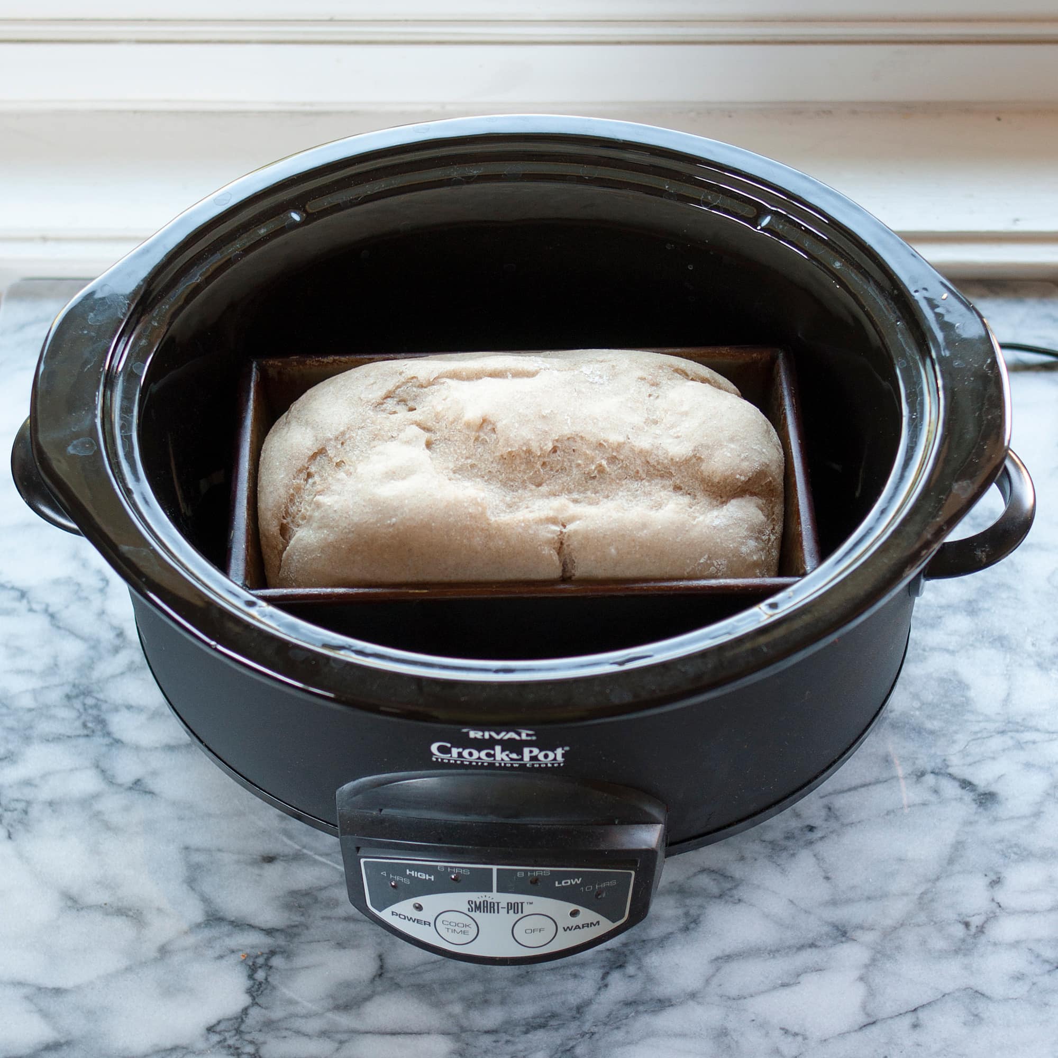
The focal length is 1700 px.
Prompt: Please tell me the depth of pixel x=634, y=819 as seen from the camera. Report lengths in metres.
Response: Approximately 0.671 m

Prompt: When you look at this picture and think about how far things are from the camera, which would you say is nearer, the slow cooker control panel at x=499, y=861 or the metal loaf pan at x=308, y=371?
Response: The slow cooker control panel

Prompt: Which lies at the greater depth: the slow cooker handle at x=995, y=532 or pixel x=438, y=288?
Response: Pixel x=438, y=288

Prompt: Looking at this photo, what's the depth of pixel x=160, y=588? Report lengths in metres.
Response: Approximately 0.637 m

Prompt: What's the depth of pixel x=718, y=888 in this frame? Report lengths in metres.
Response: Approximately 0.770 m

Prompt: Please give distance of the slow cooker control panel at x=499, y=861 from the slow cooker handle at x=995, y=532. Report lengths in metres.
Response: Approximately 0.242 m

Prompt: Between the metal loaf pan at x=308, y=371 and pixel x=438, y=288, what's the distance? Report lengths in metres.
Response: Approximately 0.081 m

Prompt: For the log: distance between pixel x=160, y=588 and pixel x=718, y=888? Report lengths in metres.
Response: Approximately 0.296 m

